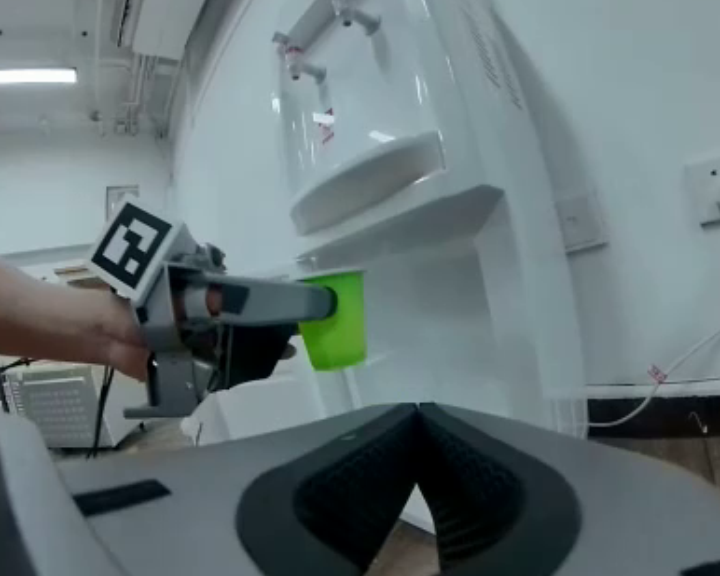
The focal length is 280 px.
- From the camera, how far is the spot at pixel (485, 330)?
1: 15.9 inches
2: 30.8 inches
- 1
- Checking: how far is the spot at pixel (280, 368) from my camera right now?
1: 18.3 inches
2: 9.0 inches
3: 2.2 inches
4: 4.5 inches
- 1
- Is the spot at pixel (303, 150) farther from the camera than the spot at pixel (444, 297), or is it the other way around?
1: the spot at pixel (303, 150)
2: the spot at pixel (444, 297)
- 2
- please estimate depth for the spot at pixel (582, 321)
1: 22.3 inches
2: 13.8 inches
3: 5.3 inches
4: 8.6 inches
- 2
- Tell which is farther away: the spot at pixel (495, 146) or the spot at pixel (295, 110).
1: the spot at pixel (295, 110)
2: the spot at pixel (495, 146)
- 1
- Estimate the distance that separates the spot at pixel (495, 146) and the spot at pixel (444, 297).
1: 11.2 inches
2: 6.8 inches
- 1
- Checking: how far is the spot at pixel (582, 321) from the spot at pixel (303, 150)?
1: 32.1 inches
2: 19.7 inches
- 2
